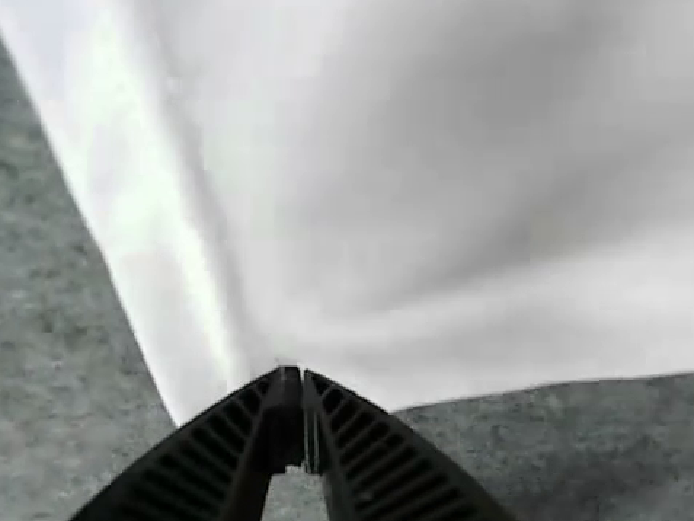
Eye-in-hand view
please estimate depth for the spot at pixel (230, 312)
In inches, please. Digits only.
5.6
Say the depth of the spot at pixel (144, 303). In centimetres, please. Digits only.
13.7
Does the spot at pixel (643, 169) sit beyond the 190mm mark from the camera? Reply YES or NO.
NO
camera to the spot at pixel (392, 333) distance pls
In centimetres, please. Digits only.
15.1
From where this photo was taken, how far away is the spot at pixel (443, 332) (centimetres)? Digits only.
15.2
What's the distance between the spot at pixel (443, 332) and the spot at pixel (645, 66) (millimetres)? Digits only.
68
